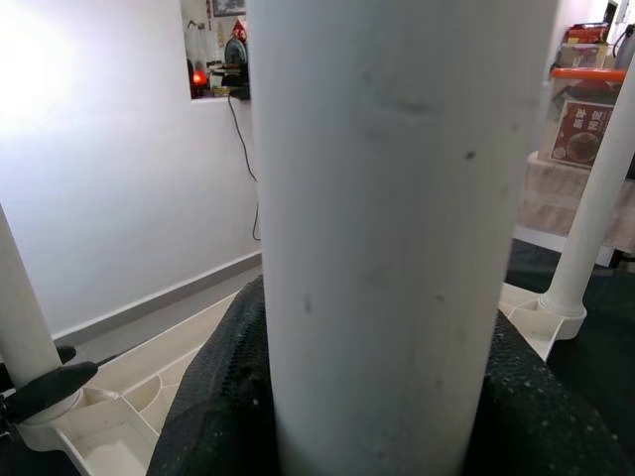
Out of pixel (x=275, y=391) and pixel (x=625, y=114), closest to the camera is pixel (x=275, y=391).
Pixel (x=122, y=452) appears at a camera distance of thirty-four centimetres.
Of pixel (x=18, y=293) and pixel (x=240, y=386), the lower depth value goes to pixel (x=240, y=386).
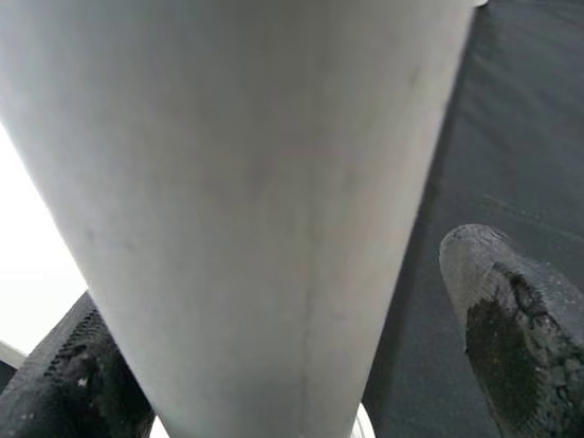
Out of pixel (x=26, y=368) and pixel (x=463, y=284), closest to the camera is pixel (x=26, y=368).
Pixel (x=71, y=423) appears at a camera distance of six centimetres.
Of pixel (x=502, y=306) and pixel (x=401, y=121), the lower depth value goes to pixel (x=401, y=121).
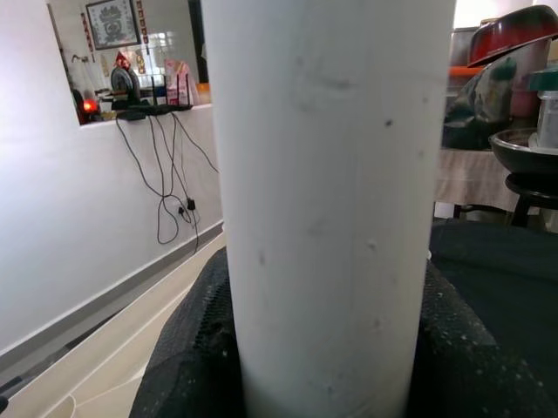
Out of pixel (x=481, y=164) and pixel (x=438, y=344), closest to the camera is pixel (x=438, y=344).
Pixel (x=270, y=31) appears at a camera distance of five centimetres.
Of pixel (x=384, y=212) and pixel (x=525, y=203), the lower depth value goes to pixel (x=384, y=212).
